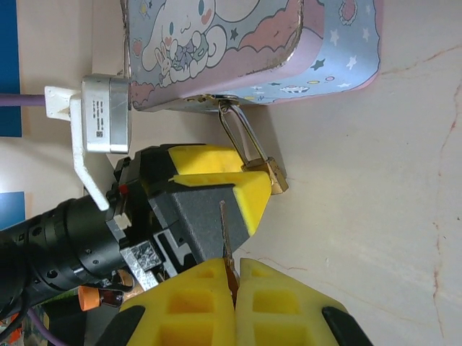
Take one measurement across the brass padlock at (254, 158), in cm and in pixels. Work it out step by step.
Real span: about 7.5 cm
Endpoints: (218, 104), (278, 193)
Span in pixels = sqrt((278 - 218)^2 + (193 - 104)^2) = 107 px
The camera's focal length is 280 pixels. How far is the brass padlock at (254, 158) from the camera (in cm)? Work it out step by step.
Distance = focal length * real span / span in pixels = 280 * 7.5 / 107 = 19.6 cm
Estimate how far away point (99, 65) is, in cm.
57.5
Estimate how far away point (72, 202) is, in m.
0.192
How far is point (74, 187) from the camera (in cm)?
70.6
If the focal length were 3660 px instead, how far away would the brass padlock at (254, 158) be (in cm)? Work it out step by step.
Distance = focal length * real span / span in pixels = 3660 * 7.5 / 107 = 256.5 cm
